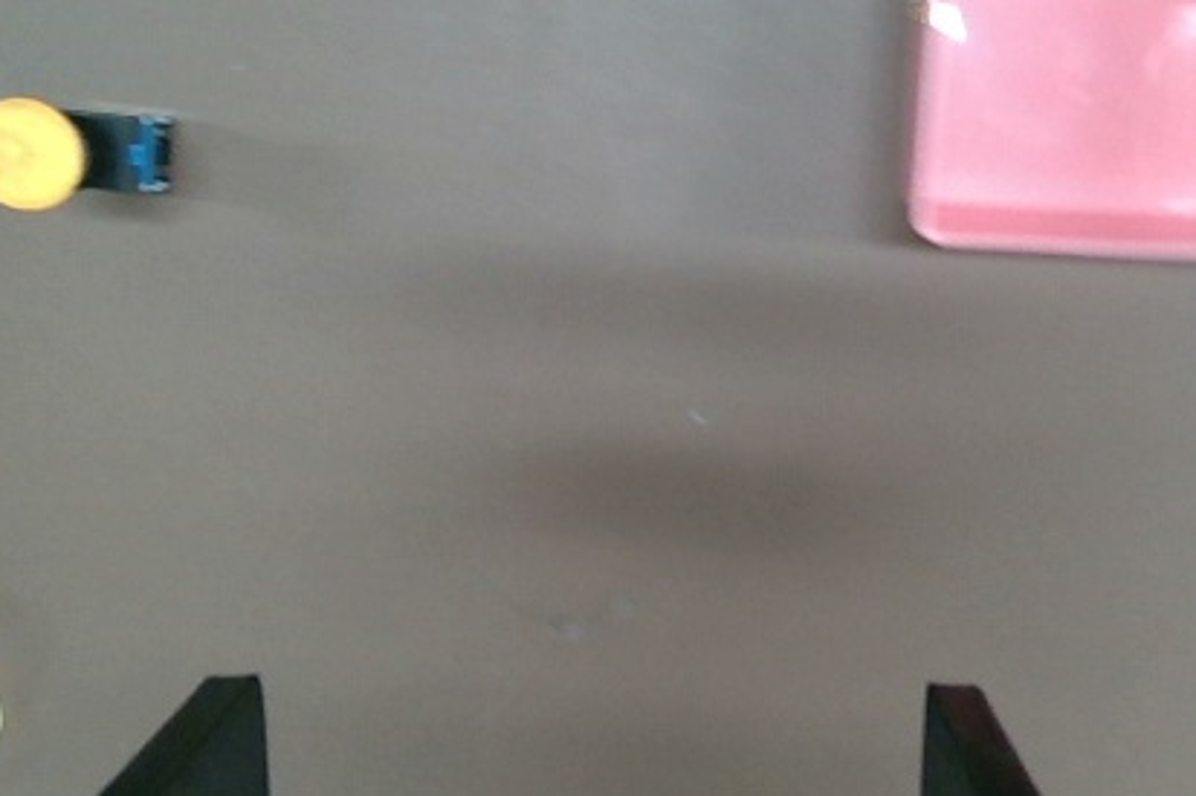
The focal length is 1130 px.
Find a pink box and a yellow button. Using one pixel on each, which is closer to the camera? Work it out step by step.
Pink box: pixel (1130, 91), depth ≈ 45.4 cm
Yellow button: pixel (24, 149), depth ≈ 38.4 cm
Compare the depths: 38.4 < 45.4
Closer to the camera: yellow button
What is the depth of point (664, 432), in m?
0.479
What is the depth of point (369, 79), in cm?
45.7
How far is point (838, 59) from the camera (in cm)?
45.5
